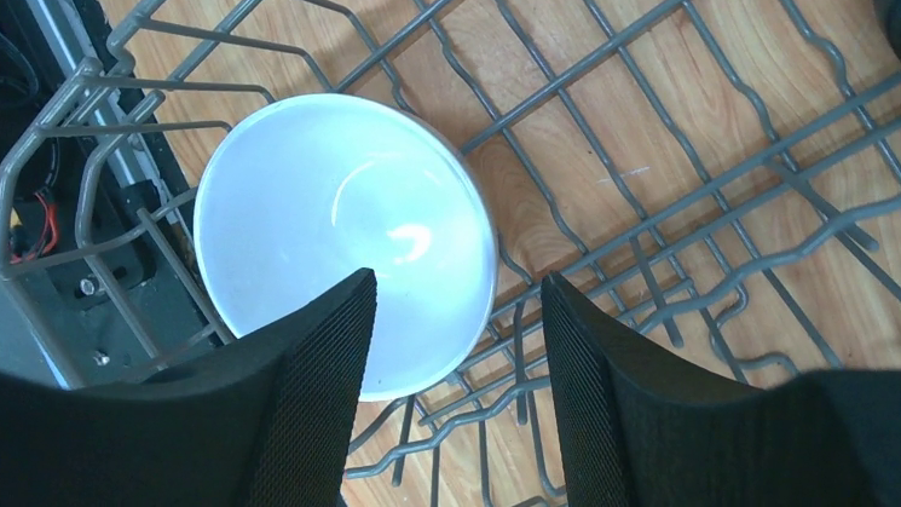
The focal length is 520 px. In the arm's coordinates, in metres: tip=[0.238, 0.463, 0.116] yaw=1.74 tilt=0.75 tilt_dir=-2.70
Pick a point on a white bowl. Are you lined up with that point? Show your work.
White bowl: pixel (338, 191)
Spot straight below the gripper: (479, 260)
Error right in the picture ≈ -0.075 m
Error up in the picture ≈ 0.016 m
Picture right, in the arm's axes = (cos(yaw), sin(yaw)) = (cos(1.74), sin(1.74)) = (-0.168, 0.986)
Picture up, in the arm's axes = (-sin(yaw), cos(yaw)) = (-0.986, -0.168)
Move = error right × picture right + error up × picture up = -0.075 × (-0.168, 0.986) + 0.016 × (-0.986, -0.168) = (-0.003, -0.077) m
New position = tip + move = (0.238, 0.463) + (-0.003, -0.077) = (0.235, 0.386) m
Length of the move = √((-0.003)² + (-0.077)²) = 0.077 m
Lined up (within 0.02 m)? 0.077 ≥ 0.02, so no
